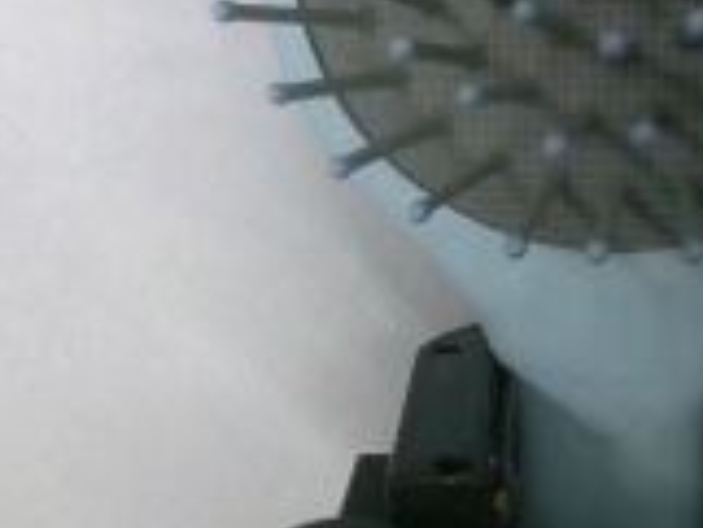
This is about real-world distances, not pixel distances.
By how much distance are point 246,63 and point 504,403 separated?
0.049 meters

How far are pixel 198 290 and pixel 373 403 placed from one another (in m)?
0.023

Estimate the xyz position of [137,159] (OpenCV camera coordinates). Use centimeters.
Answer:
(-2.3, -1.1, 11.1)

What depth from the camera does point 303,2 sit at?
0.080 metres

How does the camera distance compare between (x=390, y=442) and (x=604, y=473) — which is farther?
(x=390, y=442)

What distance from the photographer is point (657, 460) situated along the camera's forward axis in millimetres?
79

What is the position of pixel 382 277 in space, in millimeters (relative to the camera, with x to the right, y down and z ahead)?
(4, 2, 107)

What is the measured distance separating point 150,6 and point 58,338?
38mm

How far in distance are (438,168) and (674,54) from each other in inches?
0.82

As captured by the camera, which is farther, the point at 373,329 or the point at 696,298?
the point at 373,329

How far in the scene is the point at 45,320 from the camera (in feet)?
0.371

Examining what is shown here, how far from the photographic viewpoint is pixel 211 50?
10.9 cm

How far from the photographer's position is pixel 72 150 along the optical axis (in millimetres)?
112

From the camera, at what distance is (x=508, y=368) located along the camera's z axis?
0.084 m

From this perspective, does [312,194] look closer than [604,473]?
No

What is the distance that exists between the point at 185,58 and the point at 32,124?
0.018m

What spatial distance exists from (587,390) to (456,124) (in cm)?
2.5

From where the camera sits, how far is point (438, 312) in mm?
106

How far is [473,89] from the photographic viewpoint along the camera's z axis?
7.7 centimetres

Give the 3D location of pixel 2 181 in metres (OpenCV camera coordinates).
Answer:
(-0.038, -0.009, 0.113)

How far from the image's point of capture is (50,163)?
11.2 centimetres
